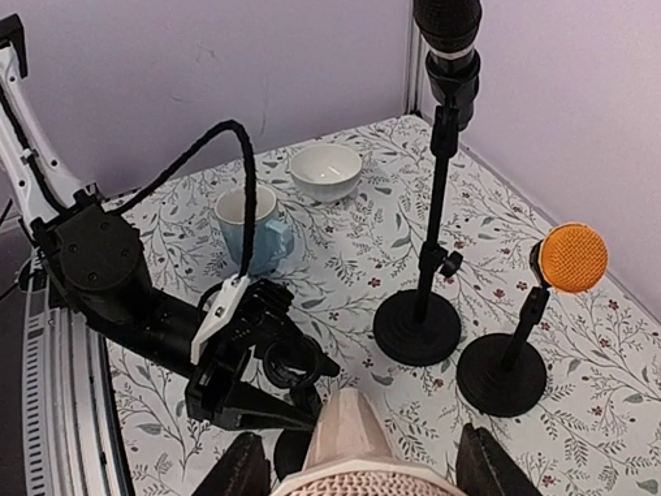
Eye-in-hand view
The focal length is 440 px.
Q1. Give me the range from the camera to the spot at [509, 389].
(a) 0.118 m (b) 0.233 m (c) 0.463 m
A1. (c)

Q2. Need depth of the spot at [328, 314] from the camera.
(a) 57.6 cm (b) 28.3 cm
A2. (a)

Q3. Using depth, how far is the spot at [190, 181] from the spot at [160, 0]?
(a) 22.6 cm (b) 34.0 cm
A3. (b)

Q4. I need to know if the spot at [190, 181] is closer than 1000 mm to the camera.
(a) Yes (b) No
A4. (a)

